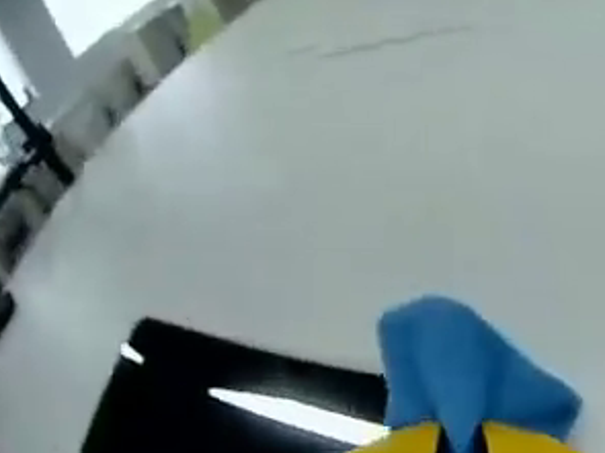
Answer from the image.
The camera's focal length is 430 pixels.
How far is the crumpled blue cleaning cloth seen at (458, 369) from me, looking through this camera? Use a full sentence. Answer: The crumpled blue cleaning cloth seen at (458, 369) lies at roughly 10.0 cm from the camera.
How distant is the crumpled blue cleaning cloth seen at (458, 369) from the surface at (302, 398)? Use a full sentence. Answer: The distance from the surface at (302, 398) to the crumpled blue cleaning cloth seen at (458, 369) is 11.6 cm.
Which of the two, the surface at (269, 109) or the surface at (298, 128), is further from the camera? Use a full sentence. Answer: Of the surface at (269, 109) and the surface at (298, 128), the one sitting further away is the surface at (269, 109).
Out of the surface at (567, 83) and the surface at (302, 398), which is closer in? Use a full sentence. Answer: Comparing the surface at (567, 83) with the surface at (302, 398), the nearer to the camera is the surface at (302, 398).
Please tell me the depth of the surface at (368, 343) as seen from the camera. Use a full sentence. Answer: In this image, the depth of the surface at (368, 343) is roughly 20.7 cm.
